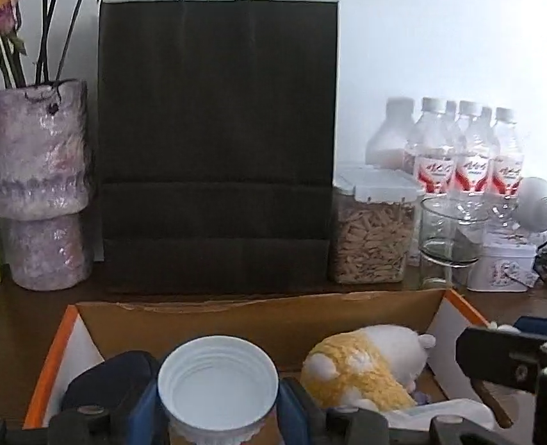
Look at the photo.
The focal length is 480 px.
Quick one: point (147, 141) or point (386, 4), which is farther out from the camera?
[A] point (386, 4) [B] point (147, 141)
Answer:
A
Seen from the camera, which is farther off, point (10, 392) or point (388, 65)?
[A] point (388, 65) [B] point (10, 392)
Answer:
A
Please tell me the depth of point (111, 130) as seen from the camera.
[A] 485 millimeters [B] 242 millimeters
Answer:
A
